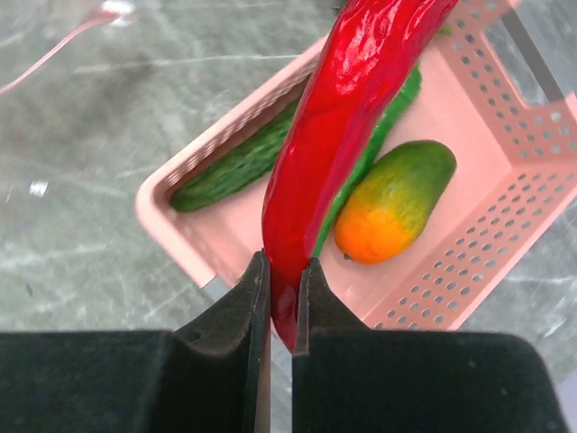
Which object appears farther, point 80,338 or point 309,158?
point 309,158

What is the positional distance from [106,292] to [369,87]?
0.26 metres

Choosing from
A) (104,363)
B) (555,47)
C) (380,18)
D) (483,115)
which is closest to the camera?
(104,363)

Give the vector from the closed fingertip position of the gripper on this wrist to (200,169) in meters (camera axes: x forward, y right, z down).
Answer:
(0.133, -0.063, -0.052)

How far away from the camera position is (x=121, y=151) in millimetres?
288

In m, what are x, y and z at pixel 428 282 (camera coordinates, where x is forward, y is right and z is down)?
(0.324, 0.118, 0.056)

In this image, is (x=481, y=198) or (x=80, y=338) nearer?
(x=80, y=338)

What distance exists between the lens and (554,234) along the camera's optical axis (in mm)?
397

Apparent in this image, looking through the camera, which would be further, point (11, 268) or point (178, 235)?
point (11, 268)

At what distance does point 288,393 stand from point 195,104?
0.28 m

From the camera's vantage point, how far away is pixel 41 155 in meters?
0.28

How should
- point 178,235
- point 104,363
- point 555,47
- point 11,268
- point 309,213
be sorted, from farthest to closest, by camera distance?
1. point 555,47
2. point 11,268
3. point 178,235
4. point 309,213
5. point 104,363

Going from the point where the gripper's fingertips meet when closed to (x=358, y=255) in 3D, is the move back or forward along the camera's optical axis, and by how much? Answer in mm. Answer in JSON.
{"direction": "forward", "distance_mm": 148}

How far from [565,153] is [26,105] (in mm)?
414

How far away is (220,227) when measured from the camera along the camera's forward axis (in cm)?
30.6

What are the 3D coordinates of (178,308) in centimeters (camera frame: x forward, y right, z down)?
(30.3, -8.4, 7.1)

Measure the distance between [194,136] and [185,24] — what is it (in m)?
0.08

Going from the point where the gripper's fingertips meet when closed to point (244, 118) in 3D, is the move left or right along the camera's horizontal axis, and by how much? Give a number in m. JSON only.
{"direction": "left", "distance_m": 0.028}

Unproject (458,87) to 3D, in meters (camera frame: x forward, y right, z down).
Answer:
(0.354, 0.158, -0.120)

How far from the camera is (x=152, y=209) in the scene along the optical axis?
21.4 cm

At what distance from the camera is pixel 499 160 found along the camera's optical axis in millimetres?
370

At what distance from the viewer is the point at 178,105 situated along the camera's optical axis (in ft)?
0.97

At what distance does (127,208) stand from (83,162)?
0.142 feet

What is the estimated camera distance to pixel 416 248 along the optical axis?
35.1 cm

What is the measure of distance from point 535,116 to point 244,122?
0.795ft

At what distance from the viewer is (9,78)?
0.879ft

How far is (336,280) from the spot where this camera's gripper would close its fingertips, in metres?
0.19
